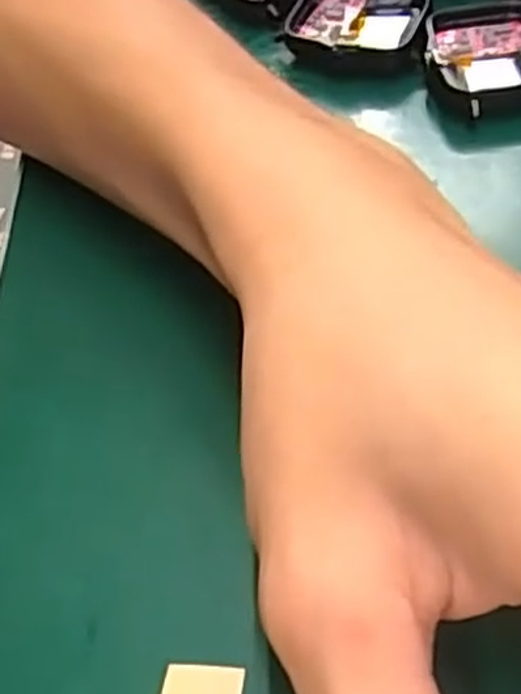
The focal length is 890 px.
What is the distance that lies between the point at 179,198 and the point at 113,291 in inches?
1.96

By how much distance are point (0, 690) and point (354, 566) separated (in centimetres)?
8.8

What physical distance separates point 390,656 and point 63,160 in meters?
0.172

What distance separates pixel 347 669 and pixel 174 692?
5.7 cm

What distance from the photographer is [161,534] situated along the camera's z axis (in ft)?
0.635

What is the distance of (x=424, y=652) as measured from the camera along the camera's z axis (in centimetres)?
12.7

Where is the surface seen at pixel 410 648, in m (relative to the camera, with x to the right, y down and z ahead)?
(0.022, 0.044, 0.127)

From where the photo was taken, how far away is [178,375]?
0.716ft

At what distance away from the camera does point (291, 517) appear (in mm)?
137

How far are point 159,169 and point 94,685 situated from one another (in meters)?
0.108

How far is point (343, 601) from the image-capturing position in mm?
129

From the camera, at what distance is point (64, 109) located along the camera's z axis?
0.228m

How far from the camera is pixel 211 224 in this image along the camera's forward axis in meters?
0.182

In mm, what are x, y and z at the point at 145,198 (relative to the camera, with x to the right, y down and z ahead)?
(-26, -35, 214)

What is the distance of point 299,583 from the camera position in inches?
5.18

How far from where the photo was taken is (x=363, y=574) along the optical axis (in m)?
0.130

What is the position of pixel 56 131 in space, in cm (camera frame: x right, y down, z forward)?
(-5.2, -5.5, 23.7)
